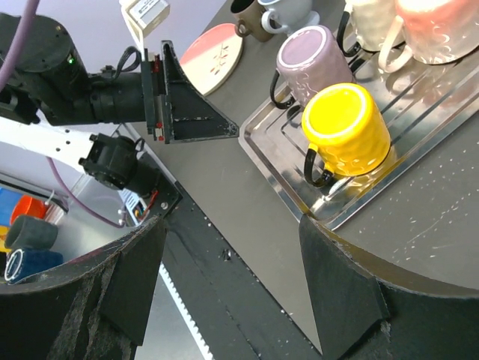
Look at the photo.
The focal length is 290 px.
(1) Sliding a ruler held flat across the picture from its top edge downward, which of the handle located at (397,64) or the yellow mug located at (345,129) does the ruler reach first?
Solution: the handle
(2) Suppose you tipped the photo onto its side so its top edge faced right. Which of the yellow mug or the handle would sit nearer the right edge?
Solution: the handle
(3) Suppose a camera move to centre the yellow mug is too large. Which side of centre will the yellow mug end up on, left or right?
Solution: left
(4) Suppose a fan blew on the handle from the side that faces away from the centre of the picture. Which way would it get pushed, left or right?
Solution: left
(5) If the handle were shoved to the right across the picture, would it head toward the edge or the middle?
Solution: the edge
(6) From the camera's view, to sweep the yellow mug away from the gripper, do you sweep to the right?
Solution: yes
